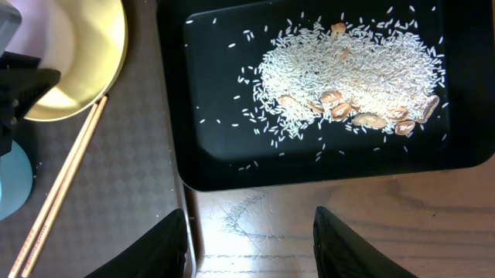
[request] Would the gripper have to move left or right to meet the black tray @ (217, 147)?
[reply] Left.
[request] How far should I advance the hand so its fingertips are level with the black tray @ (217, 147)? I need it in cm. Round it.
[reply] Around 16 cm.
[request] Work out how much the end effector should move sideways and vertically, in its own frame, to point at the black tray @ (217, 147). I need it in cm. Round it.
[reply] Left: 3 cm; down: 5 cm.
